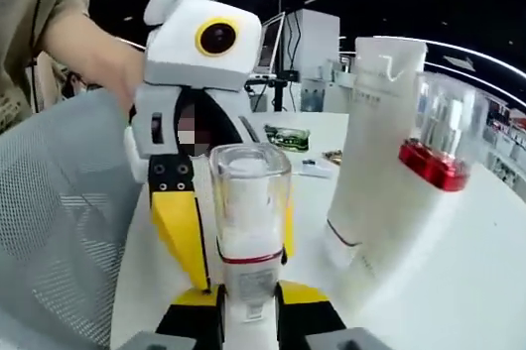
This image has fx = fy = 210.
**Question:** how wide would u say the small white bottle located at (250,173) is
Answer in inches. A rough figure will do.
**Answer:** My estimate is 1in.

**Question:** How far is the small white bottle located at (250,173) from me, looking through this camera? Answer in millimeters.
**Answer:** Estimated at 69mm.

